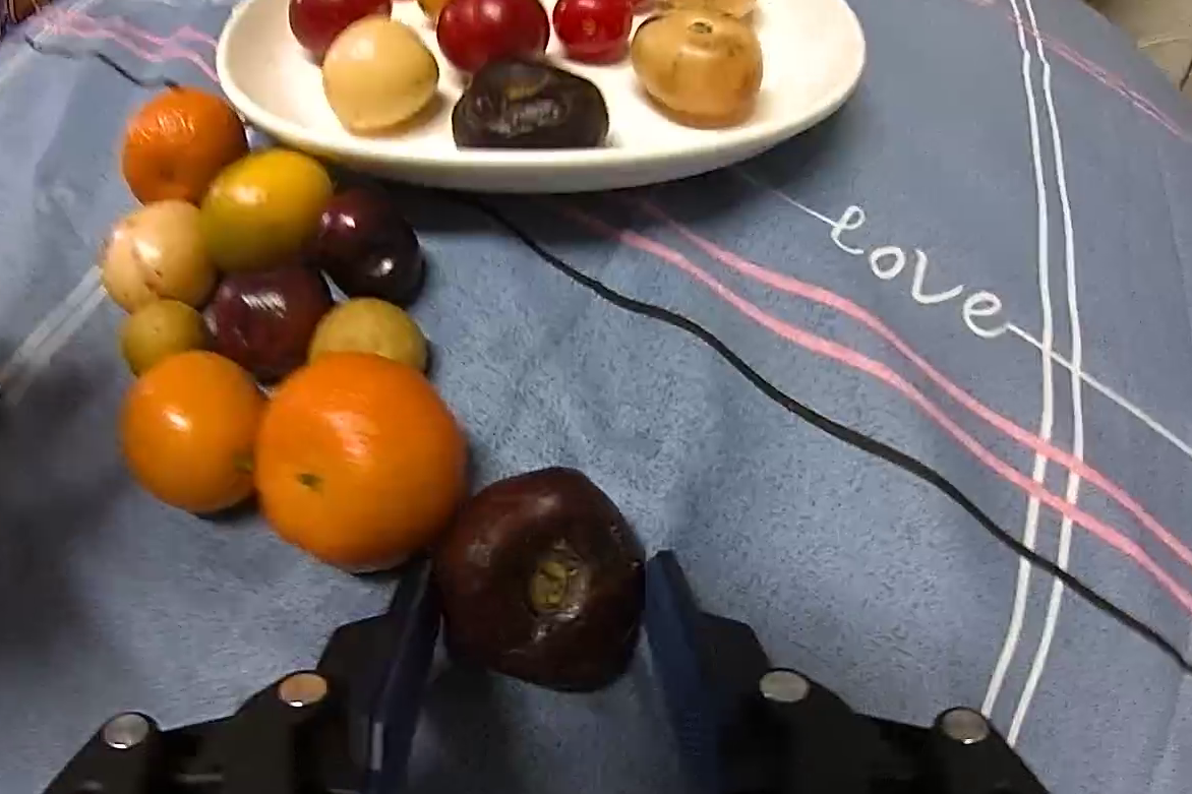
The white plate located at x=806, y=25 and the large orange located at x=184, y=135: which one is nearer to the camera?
The large orange.

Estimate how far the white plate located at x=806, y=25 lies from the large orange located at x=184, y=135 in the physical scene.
236 millimeters.

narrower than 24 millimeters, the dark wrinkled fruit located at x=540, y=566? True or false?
False.

